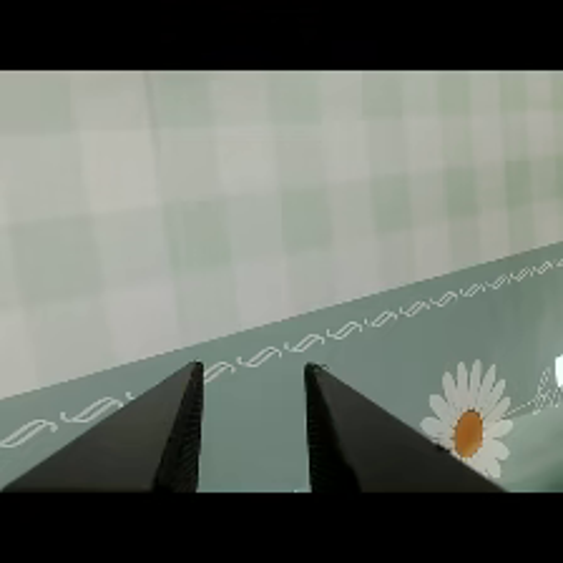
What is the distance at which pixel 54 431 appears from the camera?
288 mm

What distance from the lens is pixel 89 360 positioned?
0.973ft

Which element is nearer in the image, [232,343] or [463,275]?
[232,343]

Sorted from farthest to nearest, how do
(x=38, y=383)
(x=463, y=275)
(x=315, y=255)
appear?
(x=463, y=275), (x=315, y=255), (x=38, y=383)

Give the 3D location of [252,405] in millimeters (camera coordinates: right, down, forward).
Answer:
(-6, 68, 355)

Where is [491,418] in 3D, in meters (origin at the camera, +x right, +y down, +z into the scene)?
(0.187, 0.104, 0.493)

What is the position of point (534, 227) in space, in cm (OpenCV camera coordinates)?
(23.2, -5.4, 51.6)

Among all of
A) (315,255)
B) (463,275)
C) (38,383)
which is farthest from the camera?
(463,275)

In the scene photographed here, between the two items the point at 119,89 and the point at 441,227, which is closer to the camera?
the point at 119,89

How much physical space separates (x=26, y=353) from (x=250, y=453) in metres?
0.144

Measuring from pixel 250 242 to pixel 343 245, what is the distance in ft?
0.239

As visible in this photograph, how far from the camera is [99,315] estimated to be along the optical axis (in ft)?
0.979

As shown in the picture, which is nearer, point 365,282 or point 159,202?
point 159,202

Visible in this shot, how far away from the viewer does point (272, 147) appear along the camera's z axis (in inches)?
13.93

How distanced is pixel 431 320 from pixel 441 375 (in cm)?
4.4

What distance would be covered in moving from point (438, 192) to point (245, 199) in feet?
0.559

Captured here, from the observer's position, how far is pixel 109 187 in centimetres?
29.8

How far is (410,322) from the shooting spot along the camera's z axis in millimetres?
433

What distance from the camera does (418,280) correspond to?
1.429ft

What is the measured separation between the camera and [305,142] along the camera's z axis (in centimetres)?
36.8

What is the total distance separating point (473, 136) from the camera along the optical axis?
18.17 inches

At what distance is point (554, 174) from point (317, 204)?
27.3 centimetres

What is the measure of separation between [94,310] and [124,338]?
0.071ft
